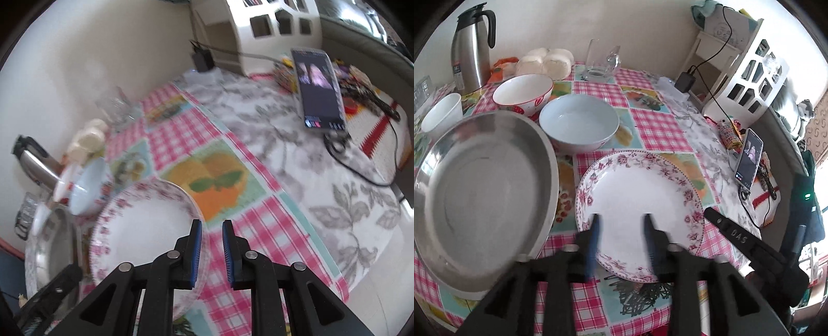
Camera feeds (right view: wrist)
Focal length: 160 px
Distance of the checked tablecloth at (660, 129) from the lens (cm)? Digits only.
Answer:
33.1
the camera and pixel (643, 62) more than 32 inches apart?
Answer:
No
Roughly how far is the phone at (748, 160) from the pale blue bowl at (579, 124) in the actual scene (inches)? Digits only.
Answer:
16.1
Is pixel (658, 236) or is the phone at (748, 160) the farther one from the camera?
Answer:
phone at (748, 160)
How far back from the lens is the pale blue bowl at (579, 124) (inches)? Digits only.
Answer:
9.3
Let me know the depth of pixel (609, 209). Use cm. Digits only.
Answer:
20.2
